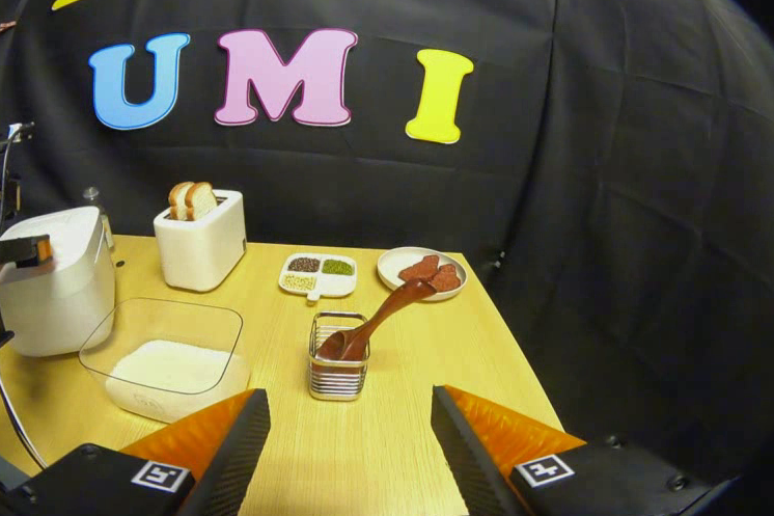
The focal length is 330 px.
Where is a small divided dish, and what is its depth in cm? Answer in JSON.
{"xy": [316, 274], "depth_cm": 69.5}
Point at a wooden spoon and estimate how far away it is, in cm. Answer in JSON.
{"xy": [379, 321], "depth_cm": 38.8}
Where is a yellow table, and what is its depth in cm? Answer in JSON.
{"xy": [324, 488], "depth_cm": 28.2}
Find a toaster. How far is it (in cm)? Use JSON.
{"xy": [200, 234], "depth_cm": 57.0}
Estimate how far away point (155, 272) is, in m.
0.674
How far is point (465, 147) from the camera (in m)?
0.843
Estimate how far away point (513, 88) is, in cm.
76.2
